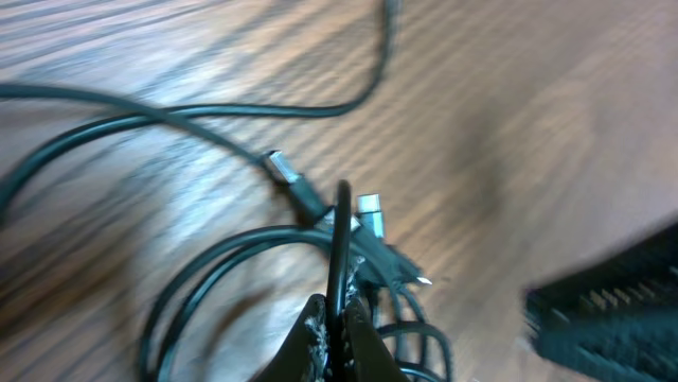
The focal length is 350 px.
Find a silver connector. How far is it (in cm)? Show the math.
Location: (277, 163)
Opposite edges: (269, 154), (291, 183)
Apparent span = sqrt((291 - 269)^2 + (183 - 154)^2) = 36 px
Physical span: about 1.5 cm
Depth = focal length * physical span / apparent span = 350 * 1.5 / 36 = 14.6 cm
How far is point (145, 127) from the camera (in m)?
0.118
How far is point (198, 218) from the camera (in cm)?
12.6
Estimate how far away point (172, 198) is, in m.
0.122
